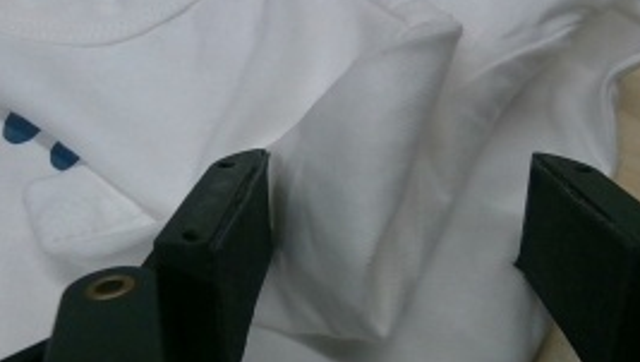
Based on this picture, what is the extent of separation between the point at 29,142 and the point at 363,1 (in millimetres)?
92

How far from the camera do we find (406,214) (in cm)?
10.0

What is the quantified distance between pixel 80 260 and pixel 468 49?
0.097 meters

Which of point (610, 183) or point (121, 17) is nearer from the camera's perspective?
point (610, 183)

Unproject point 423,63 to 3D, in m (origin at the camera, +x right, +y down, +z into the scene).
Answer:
(0.020, -0.022, 0.097)

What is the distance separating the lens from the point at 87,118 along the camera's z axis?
0.126 m

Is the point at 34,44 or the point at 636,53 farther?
the point at 34,44

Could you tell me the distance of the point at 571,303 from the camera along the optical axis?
7.8 cm

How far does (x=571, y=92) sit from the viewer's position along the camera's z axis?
115 millimetres

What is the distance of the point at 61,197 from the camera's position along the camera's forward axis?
11.5 centimetres

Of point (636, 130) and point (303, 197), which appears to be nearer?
point (303, 197)

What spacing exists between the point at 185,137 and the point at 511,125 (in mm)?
74

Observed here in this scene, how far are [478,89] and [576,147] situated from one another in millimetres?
24

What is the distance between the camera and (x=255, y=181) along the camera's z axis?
0.090 m

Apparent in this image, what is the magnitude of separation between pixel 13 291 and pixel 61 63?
0.061 metres

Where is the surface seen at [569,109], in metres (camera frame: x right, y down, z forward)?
(0.056, -0.016, 0.113)

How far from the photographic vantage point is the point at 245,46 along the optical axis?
13.8 centimetres

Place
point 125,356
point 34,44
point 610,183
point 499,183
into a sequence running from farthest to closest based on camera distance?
point 34,44, point 499,183, point 610,183, point 125,356

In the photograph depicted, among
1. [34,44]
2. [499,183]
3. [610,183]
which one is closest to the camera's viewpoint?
[610,183]

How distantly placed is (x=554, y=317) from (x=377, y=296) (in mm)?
29

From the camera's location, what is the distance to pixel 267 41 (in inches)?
5.33

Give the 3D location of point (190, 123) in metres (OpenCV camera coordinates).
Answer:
(-0.030, -0.014, 0.124)

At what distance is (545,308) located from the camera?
0.091m
